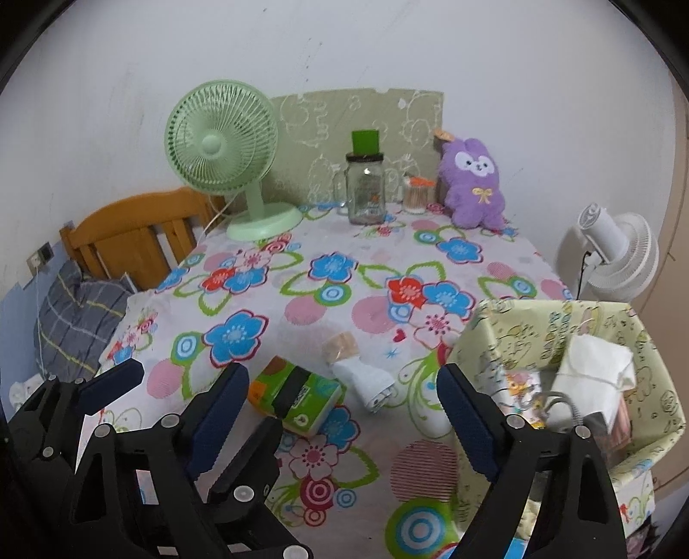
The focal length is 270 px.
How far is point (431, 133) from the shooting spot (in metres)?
0.50

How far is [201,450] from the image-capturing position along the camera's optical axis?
6.7cm

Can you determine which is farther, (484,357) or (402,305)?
(402,305)

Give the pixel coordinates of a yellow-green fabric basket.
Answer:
[603, 327]

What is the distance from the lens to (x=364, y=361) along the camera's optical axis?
0.858ft

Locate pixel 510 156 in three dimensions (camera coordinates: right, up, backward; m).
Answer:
(0.417, 0.345, -0.497)

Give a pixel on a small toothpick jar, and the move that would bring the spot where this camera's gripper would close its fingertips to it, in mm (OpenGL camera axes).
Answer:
(418, 196), offset (161, 247, -394)

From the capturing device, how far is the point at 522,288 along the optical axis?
329 millimetres

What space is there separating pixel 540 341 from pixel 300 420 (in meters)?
0.21

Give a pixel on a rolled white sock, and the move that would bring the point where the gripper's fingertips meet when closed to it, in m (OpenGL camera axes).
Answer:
(366, 381), offset (0.020, -0.037, -0.089)

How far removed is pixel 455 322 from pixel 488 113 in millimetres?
525

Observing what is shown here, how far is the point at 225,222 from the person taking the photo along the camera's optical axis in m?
0.61

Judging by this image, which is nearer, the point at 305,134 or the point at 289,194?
the point at 305,134

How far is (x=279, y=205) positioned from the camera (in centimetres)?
59.3

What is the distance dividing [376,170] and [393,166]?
5.89 inches

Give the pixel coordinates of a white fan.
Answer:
(616, 258)

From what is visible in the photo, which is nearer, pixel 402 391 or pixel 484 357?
pixel 484 357

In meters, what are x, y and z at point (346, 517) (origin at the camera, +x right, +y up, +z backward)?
(0.003, -0.165, -0.145)

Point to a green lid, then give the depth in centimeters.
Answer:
(365, 142), 42.3 centimeters

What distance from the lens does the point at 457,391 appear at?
91 millimetres

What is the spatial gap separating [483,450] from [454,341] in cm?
21.9

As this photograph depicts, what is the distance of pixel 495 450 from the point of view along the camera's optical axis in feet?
0.20

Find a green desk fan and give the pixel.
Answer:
[224, 151]
